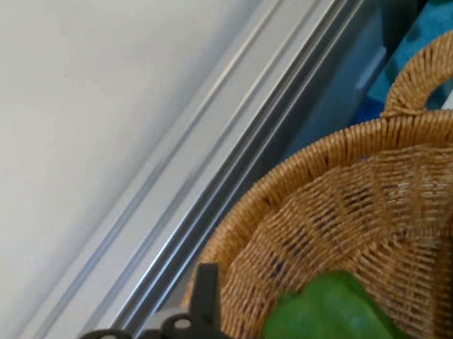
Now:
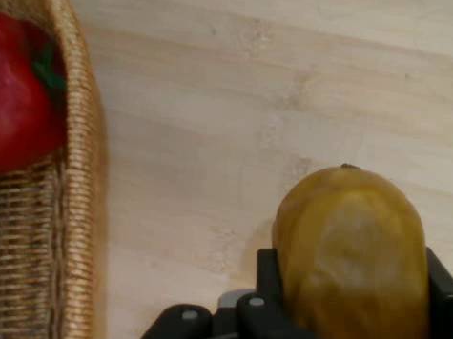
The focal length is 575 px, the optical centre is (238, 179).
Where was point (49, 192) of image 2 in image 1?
out of view
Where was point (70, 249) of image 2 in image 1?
out of view
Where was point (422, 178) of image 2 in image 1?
out of view
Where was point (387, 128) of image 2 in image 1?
out of view
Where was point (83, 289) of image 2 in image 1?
out of view
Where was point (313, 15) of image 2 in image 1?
out of view
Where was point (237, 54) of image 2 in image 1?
out of view
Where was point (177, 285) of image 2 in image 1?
out of view
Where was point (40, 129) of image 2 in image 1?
out of view
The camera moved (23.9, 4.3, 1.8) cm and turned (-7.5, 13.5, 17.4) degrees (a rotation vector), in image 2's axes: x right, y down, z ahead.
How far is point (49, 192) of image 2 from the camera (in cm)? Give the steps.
In image 1: out of view, so can't triangulate
Estimated depth ≈ 30.9 cm
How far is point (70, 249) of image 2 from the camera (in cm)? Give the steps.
In image 1: out of view, so can't triangulate
Estimated depth ≈ 23.4 cm
